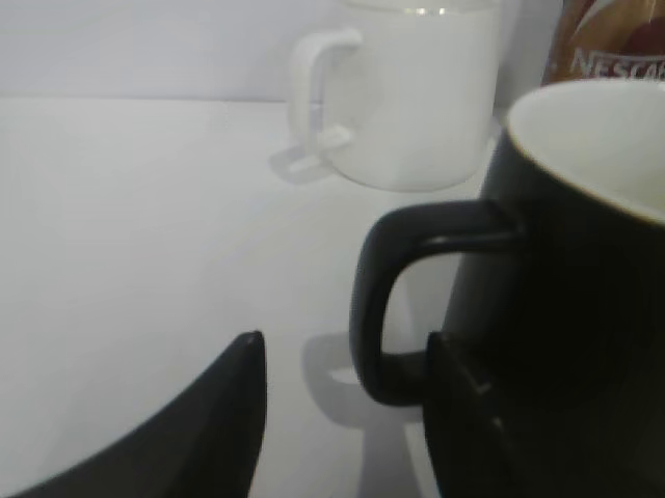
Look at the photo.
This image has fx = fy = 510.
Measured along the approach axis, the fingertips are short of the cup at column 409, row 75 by 13.9 cm.
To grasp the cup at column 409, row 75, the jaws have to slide right.
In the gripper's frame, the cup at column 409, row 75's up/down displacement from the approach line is 5.9 cm up.
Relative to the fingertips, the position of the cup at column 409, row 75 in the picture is higher.
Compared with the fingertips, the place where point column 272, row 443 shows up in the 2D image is lower.
